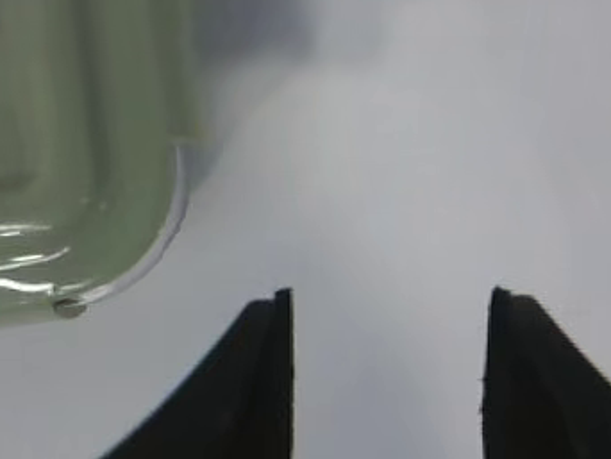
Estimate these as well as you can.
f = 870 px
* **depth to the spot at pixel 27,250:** 186 millimetres
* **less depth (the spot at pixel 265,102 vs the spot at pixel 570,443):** the spot at pixel 570,443
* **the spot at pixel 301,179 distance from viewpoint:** 238 millimetres
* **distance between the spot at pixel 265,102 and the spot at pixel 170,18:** 52 millimetres
